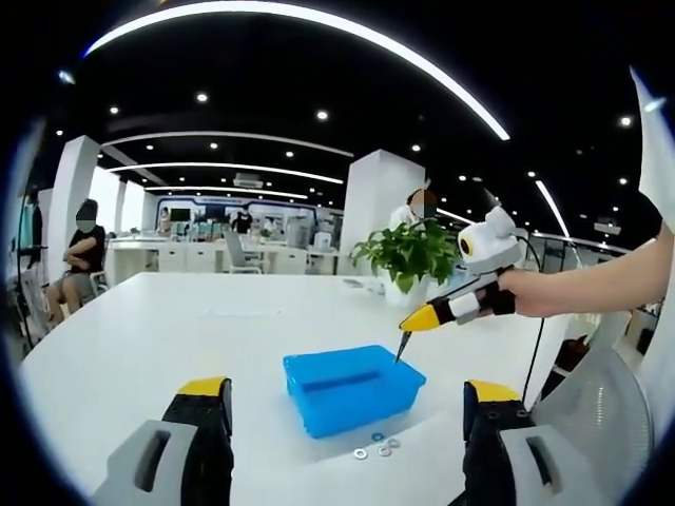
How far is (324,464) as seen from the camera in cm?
17.1

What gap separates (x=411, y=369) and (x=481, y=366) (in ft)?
0.745

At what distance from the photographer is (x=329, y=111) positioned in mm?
2322

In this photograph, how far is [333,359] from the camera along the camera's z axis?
32.6 cm

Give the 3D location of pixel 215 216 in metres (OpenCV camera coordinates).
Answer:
(-3.068, -1.343, 4.306)

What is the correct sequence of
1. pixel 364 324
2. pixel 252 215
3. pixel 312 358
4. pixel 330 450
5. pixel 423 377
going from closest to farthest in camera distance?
pixel 330 450
pixel 423 377
pixel 312 358
pixel 364 324
pixel 252 215

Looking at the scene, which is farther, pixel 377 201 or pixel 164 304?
pixel 377 201

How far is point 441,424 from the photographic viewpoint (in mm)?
238

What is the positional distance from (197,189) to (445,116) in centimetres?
528.0

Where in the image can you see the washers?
[382, 450]

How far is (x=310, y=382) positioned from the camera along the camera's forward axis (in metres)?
0.310

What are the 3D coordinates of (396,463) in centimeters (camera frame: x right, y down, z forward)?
(5.1, 20.8, 17.6)

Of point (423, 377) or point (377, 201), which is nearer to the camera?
point (423, 377)

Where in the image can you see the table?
(157, 328)

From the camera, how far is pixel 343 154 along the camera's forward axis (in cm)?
355.5

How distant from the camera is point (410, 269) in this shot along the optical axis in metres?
0.734

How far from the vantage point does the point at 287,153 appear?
146.25 inches

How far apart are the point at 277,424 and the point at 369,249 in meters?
0.684

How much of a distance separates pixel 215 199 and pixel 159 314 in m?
5.070
